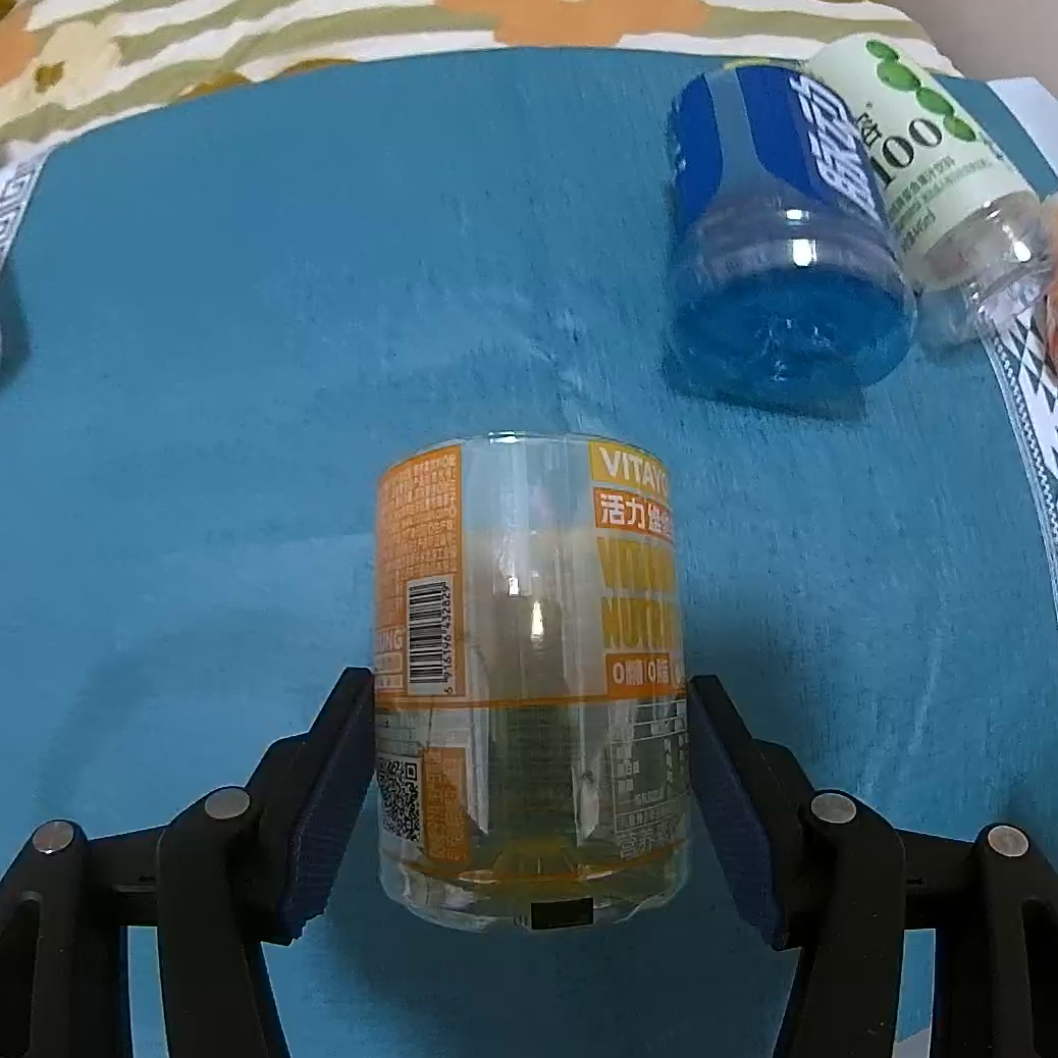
**Question:** Which one is closer to the lens, the blue tablecloth at (x=295, y=411) or the orange label at (x=420, y=554), in this image?
**Answer:** orange label

**Question:** The orange label at (x=420, y=554) — how long is it? Give it in millimetres. No need to be exact.
**Answer:** 39

